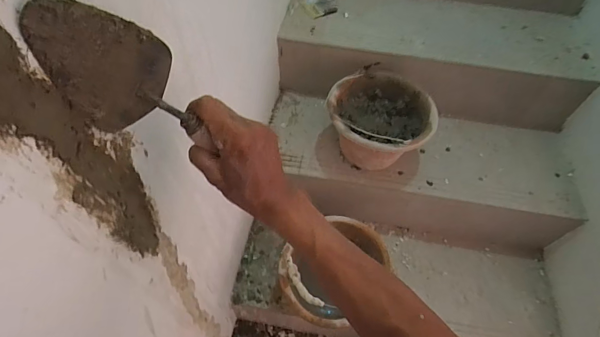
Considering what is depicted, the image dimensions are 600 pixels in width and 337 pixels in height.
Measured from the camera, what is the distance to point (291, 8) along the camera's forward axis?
3.223 feet

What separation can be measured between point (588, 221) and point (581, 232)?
39mm

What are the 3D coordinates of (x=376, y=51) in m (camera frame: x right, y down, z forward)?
(0.197, -0.301, 0.930)

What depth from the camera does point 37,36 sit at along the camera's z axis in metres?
0.221

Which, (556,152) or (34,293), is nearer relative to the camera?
(34,293)

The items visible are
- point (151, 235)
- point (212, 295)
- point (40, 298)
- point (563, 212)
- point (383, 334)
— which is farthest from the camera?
point (563, 212)

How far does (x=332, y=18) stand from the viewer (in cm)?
98.2

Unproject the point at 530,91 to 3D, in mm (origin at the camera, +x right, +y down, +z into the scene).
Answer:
(631, -210, 988)

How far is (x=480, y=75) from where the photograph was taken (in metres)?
1.039

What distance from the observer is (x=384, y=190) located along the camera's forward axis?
3.118ft

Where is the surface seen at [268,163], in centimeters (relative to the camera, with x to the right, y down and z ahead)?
(-3.1, -0.5, 35.9)

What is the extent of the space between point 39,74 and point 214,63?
0.325 metres

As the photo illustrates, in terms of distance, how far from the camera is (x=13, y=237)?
0.235 m

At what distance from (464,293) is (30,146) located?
39.20 inches

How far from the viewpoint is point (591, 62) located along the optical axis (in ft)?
2.934

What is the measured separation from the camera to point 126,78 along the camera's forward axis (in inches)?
11.71

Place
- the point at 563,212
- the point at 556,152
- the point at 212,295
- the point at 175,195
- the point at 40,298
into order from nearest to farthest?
the point at 40,298 → the point at 175,195 → the point at 212,295 → the point at 563,212 → the point at 556,152

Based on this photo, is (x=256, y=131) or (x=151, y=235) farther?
(x=151, y=235)

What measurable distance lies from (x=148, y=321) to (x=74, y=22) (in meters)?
0.374

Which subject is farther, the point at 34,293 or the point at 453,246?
the point at 453,246

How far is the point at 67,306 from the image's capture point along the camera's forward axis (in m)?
0.301

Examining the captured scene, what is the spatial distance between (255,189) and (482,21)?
0.969 metres

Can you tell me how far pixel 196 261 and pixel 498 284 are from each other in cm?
79.6
